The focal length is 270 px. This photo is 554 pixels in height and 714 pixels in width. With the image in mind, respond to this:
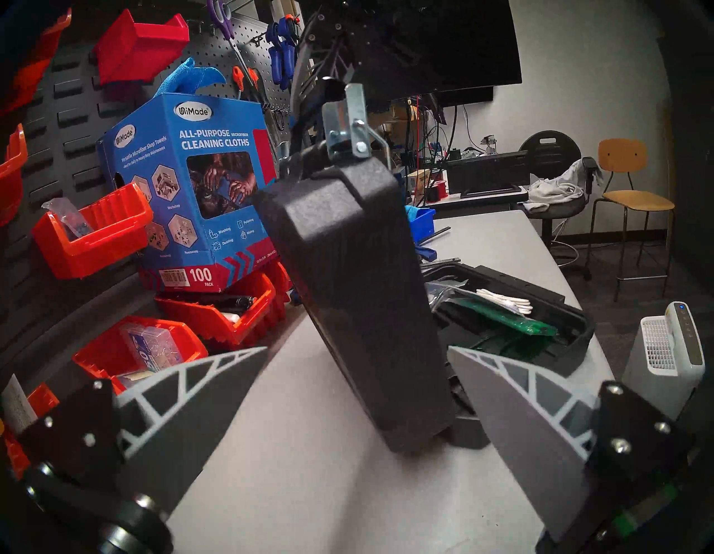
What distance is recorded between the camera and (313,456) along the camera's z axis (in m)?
0.277

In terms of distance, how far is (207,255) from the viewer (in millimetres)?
315

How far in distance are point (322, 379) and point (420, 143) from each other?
174.5 centimetres

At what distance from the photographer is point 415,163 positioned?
4.570 ft

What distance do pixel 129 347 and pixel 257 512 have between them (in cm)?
26.4

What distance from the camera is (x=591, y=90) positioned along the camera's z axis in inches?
64.73

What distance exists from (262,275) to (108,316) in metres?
0.245

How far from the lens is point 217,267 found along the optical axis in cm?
32.5

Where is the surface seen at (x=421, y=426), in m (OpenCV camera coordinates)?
(0.048, 0.109, 0.192)

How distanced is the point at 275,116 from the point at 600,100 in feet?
8.376

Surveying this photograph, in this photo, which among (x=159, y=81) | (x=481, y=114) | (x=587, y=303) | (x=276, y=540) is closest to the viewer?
(x=276, y=540)

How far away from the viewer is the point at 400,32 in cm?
19.3

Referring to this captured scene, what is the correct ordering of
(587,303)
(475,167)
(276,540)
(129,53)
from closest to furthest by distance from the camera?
(276,540)
(129,53)
(475,167)
(587,303)

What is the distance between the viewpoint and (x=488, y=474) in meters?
0.218

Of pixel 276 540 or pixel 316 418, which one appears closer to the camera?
pixel 276 540

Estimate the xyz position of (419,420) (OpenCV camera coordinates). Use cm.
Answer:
(4.5, 10.2, 18.9)

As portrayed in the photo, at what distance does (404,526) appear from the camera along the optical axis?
0.197 meters

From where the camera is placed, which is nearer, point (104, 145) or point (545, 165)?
point (104, 145)

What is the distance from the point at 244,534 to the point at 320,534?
0.256 ft

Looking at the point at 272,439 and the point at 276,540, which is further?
the point at 272,439

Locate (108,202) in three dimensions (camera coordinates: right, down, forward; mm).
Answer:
(-303, -92, 278)

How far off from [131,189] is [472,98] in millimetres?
2393

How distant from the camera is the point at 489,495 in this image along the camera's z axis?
0.201 m
